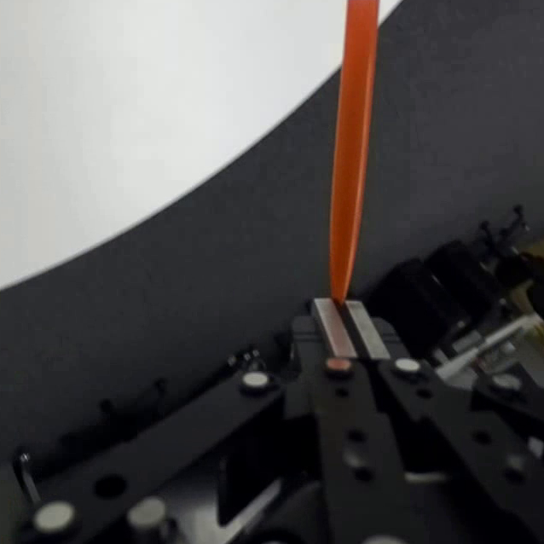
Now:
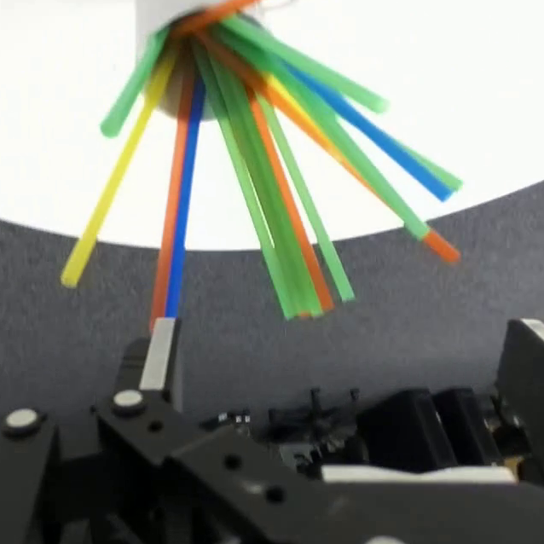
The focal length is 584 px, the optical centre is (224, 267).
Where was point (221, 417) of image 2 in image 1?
[230, 361]
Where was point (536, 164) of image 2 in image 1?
[317, 55]
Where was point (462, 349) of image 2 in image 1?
[432, 211]
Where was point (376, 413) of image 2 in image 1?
[376, 300]
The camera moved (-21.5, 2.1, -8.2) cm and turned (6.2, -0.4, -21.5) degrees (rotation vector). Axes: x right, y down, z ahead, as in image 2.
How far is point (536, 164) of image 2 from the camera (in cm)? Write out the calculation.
In image 1: (317, 55)
Lens distortion: small
Corrected for the turn = (317, 55) rotated by (-6.2, 0.4, 21.5) degrees = (376, 170)
Parallax in x = 376 - 536 = -160 px
Pixels from centre = 376 - 224 = 152 px
Depth = (focal length * move right - pixels from centre * move ahead) / parallax = (584 * (-21.5) - 152 * (-8.2)) / (-160) = (-12556 - (-1246.4)) / (-160) = -11309.6 / (-160) = 70.7 cm
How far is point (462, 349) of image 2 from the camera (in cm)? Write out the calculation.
In image 1: (432, 211)
Lens distortion: small
Corrected for the turn = (432, 211) rotated by (-6.2, 0.4, 21.5) degrees = (431, 354)
Parallax in x = 431 - 462 = -31 px
Pixels from centre = 431 - 224 = 207 px
Depth = (focal length * move right - pixels from centre * move ahead) / parallax = (584 * (-21.5) - 207 * (-8.2)) / (-31) = (-12556 - (-1697.4)) / (-31) = -10858.6 / (-31) = 350.3 cm
